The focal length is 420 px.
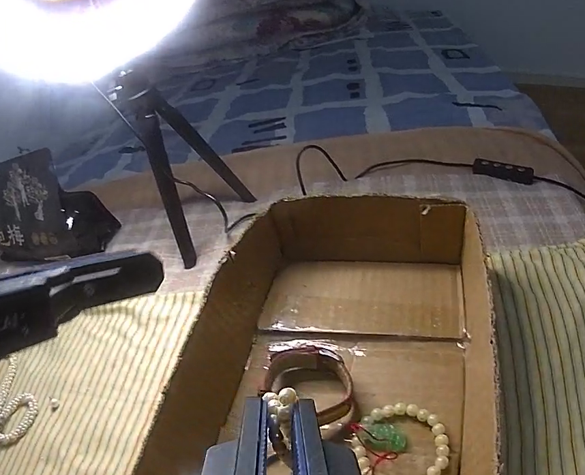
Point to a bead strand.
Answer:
[279, 405]

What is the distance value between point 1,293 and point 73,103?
1097 millimetres

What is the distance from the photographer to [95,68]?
339 millimetres

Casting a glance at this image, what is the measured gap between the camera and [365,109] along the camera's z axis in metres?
0.651

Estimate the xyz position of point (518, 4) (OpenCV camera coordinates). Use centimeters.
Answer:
(85.3, -91.7, 124.5)

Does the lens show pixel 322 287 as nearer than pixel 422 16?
Yes

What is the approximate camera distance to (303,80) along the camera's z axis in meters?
0.833

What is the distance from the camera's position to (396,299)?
30.7 cm

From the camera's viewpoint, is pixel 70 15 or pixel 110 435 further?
pixel 70 15

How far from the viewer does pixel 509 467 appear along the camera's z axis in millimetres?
194

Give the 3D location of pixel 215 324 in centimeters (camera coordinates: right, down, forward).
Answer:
(-5.2, 5.8, 27.3)

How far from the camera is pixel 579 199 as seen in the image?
36.3cm

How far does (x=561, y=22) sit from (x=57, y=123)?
5.785 feet

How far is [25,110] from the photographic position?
81.3 cm

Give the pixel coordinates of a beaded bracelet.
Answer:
[432, 439]

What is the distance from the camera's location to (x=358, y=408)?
0.247 meters

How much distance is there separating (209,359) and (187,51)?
1.021 m

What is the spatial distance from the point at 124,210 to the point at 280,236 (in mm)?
285

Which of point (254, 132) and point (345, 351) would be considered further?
point (254, 132)
